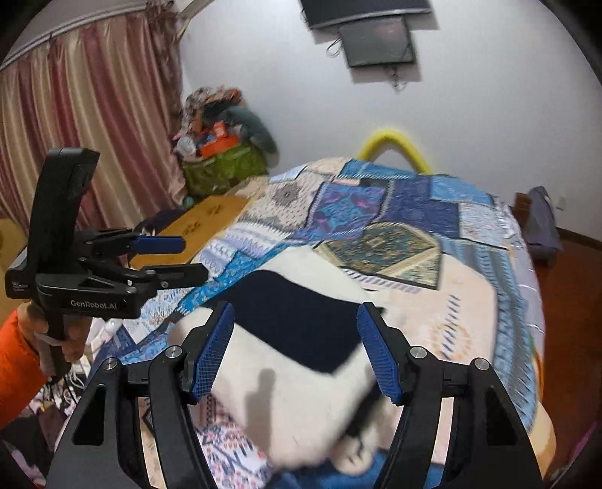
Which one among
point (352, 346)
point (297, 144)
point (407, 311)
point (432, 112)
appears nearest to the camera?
point (352, 346)

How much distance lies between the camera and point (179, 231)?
84.1 centimetres

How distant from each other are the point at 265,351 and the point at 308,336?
0.129ft

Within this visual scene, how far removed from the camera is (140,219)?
1.481 meters

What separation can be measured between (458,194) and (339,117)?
1.056 m

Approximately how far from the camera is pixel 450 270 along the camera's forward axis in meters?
0.287

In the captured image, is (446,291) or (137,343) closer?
(446,291)

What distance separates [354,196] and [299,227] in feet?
0.585

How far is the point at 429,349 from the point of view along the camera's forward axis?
0.207 metres

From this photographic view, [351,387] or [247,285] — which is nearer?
[351,387]

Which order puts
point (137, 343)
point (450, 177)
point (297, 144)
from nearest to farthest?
point (137, 343)
point (450, 177)
point (297, 144)

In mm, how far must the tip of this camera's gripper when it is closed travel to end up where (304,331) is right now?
74

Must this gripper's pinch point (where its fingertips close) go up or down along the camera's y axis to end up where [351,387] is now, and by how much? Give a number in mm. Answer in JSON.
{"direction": "down", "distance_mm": 59}

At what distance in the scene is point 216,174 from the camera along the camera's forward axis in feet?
5.037

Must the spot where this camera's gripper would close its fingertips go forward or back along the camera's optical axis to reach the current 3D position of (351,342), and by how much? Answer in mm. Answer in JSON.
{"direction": "forward", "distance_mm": 44}

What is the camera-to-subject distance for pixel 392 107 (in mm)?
1069

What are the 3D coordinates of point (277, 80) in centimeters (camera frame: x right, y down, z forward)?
(-11.2, -117.1, 130.0)

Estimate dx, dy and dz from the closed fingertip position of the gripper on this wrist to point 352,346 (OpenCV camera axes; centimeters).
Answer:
(4.6, 4.1, 4.1)

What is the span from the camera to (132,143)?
52.32 inches

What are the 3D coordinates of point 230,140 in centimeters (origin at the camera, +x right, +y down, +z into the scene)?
(-46.0, -78.2, 150.0)

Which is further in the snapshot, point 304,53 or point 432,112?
point 304,53

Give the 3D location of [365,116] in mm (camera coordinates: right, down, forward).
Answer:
(435, -808, 1191)

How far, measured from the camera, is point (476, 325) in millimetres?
209

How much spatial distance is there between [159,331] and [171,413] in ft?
1.458

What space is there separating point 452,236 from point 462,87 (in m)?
1.055

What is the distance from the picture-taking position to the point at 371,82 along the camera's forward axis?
1030 millimetres

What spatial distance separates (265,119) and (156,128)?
3.063 feet
